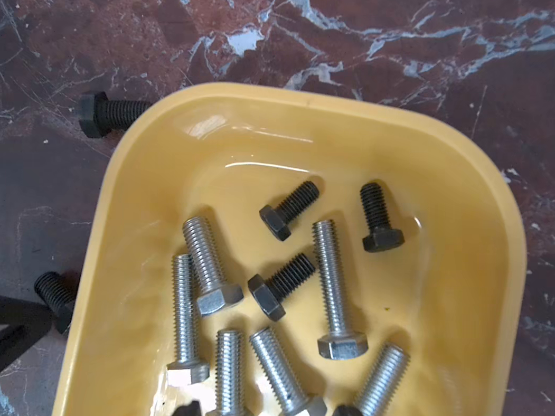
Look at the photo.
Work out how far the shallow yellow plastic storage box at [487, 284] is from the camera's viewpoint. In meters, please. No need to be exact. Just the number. 0.14
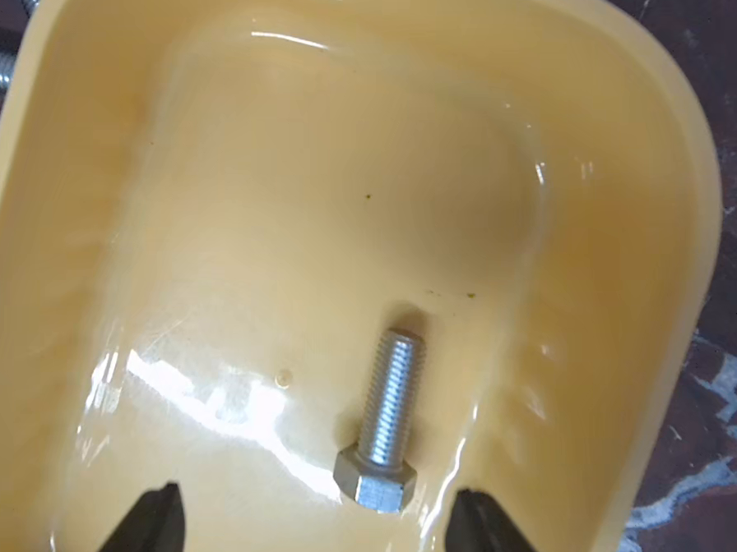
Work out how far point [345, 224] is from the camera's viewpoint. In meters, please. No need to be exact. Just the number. 0.19
